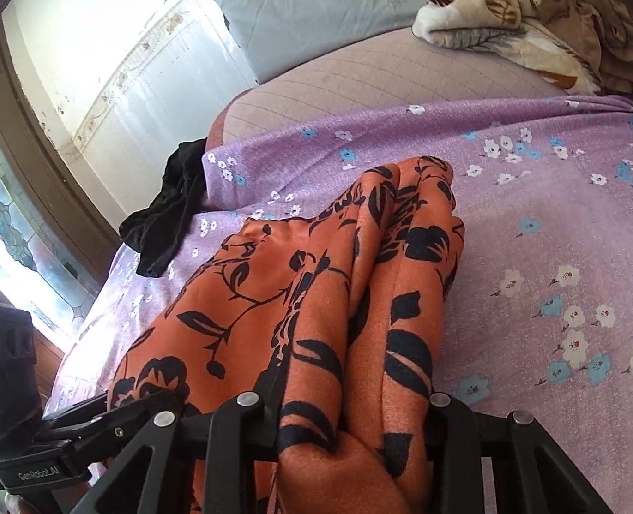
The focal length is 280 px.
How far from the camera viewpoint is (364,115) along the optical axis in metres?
0.368

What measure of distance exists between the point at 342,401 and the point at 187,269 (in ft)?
1.490

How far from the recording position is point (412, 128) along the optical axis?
0.352 m

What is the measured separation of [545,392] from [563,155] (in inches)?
11.72

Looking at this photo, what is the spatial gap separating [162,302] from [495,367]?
0.475 meters

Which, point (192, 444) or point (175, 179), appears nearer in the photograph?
point (192, 444)

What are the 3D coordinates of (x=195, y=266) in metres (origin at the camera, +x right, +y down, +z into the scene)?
(-0.211, 0.015, 0.461)

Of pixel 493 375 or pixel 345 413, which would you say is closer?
pixel 345 413

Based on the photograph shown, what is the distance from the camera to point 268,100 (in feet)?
1.511

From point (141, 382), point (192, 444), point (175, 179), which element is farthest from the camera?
point (175, 179)

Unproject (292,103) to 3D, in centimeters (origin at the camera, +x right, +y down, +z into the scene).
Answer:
(-4.4, -26.1, 43.3)

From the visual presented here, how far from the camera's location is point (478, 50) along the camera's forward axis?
0.931ft

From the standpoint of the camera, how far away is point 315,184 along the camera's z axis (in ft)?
1.397

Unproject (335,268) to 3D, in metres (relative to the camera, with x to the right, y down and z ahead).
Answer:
(0.007, 0.004, 0.108)

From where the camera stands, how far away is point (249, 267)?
0.652 ft

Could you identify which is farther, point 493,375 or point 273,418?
point 493,375

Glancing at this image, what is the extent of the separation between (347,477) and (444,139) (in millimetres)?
388

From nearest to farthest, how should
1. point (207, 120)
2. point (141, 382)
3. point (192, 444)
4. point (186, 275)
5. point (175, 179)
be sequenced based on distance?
point (192, 444) < point (141, 382) < point (186, 275) < point (175, 179) < point (207, 120)

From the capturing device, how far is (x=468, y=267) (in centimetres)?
21.5

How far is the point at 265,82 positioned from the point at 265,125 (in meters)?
0.161

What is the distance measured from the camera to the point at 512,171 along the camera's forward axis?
266 mm

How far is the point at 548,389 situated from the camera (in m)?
0.117

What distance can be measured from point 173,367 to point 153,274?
477 millimetres
